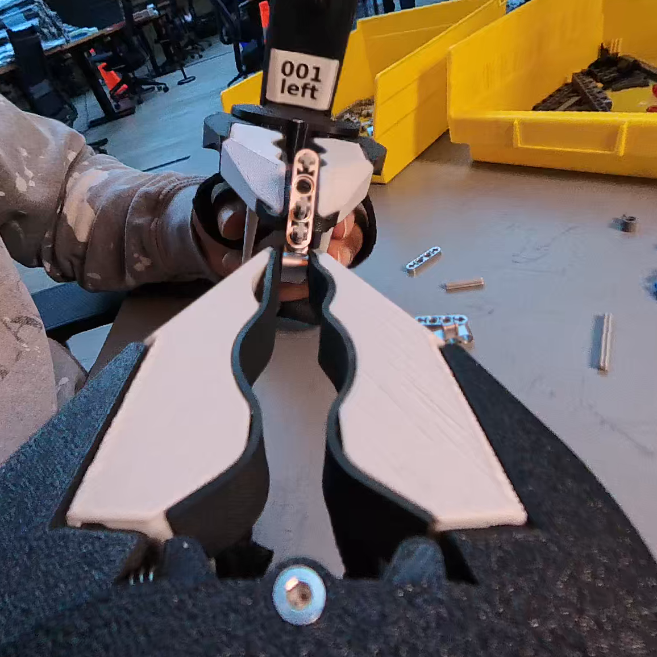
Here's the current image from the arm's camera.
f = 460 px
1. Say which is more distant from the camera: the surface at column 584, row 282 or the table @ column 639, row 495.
I think the surface at column 584, row 282.
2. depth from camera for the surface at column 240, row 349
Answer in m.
I'd estimate 0.094 m.
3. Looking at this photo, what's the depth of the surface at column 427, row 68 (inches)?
16.9 in or so.
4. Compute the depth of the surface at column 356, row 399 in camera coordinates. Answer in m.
Its depth is about 0.084 m.
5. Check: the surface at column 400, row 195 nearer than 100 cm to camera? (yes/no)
Yes.
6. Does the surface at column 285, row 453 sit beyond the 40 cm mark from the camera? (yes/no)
No.
